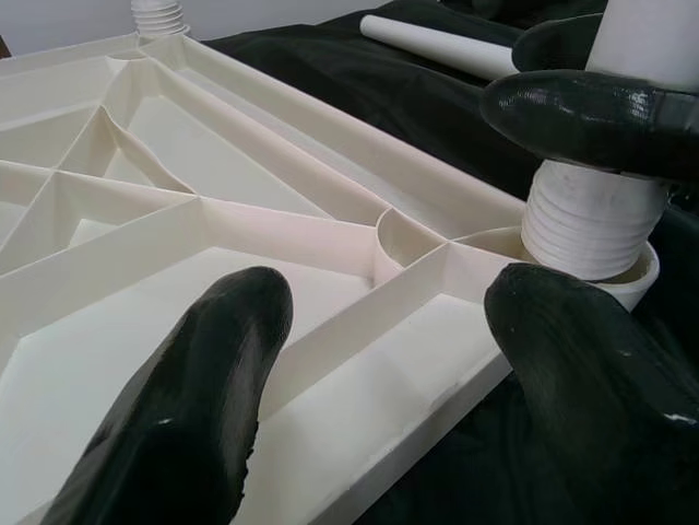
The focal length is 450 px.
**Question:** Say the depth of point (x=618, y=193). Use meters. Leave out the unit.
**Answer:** 0.150

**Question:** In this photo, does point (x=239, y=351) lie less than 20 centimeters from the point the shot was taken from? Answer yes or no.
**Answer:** Yes

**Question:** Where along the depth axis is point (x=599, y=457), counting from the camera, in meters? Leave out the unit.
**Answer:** 0.065

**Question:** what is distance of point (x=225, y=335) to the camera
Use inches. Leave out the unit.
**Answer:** 2.8

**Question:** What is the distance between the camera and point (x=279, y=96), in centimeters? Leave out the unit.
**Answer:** 33.5

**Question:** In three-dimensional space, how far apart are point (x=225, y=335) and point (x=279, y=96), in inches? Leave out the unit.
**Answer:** 11.8

